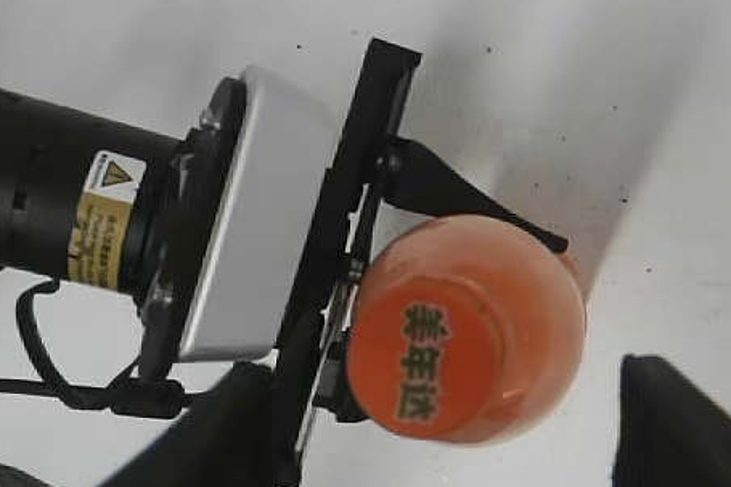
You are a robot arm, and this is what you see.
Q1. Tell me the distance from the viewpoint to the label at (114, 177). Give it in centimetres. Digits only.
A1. 24.2

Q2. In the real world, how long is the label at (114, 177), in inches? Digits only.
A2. 1.7

